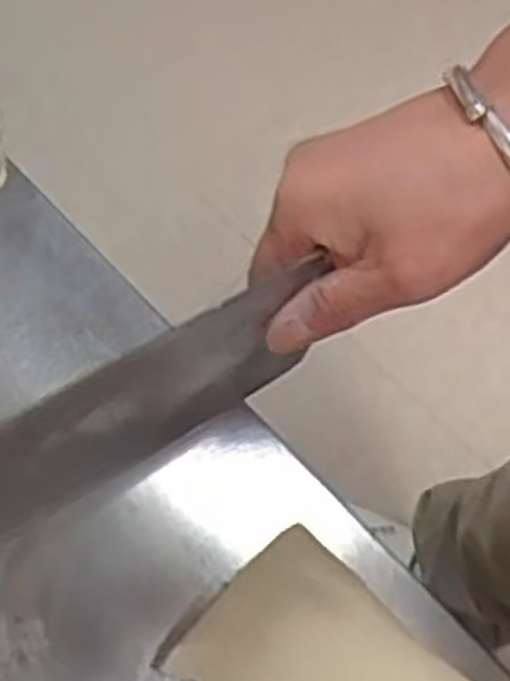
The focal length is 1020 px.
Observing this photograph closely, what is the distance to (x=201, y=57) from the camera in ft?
4.33

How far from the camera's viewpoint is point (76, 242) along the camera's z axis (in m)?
0.45

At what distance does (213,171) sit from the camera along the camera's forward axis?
50.56 inches

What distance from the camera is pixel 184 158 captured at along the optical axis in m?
1.27

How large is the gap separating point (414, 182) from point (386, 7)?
3.778 ft

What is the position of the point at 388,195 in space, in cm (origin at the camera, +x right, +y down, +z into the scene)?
(4.1, -4.6, 32.8)

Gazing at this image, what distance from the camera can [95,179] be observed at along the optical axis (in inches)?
48.60

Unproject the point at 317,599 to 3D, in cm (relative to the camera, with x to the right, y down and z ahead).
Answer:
(2.2, 9.6, 38.6)

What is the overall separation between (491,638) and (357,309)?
2.199ft

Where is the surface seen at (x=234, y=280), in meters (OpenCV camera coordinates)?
(-0.027, -0.074, 1.256)

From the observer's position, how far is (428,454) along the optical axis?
1.23 meters

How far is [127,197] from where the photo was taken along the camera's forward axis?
1.25m

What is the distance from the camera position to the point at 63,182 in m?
1.22

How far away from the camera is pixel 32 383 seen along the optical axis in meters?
0.43
